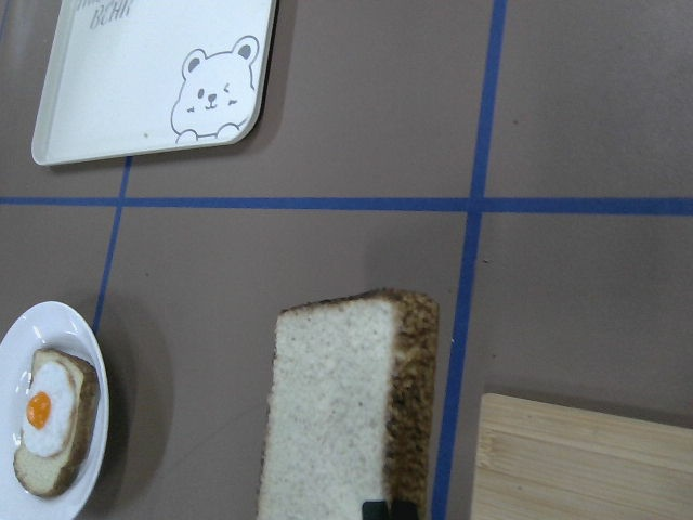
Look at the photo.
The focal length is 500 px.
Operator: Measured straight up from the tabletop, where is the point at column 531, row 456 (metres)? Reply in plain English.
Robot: Relative to the tabletop, the height of the point at column 531, row 456 is 0.016 m.
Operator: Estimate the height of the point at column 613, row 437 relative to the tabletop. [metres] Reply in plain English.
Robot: The point at column 613, row 437 is 0.016 m above the tabletop.
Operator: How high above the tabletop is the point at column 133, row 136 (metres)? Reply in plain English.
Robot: Measured up from the tabletop, the point at column 133, row 136 is at 0.000 m.
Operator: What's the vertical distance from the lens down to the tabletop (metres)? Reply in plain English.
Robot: The lens's height over the tabletop is 0.326 m.
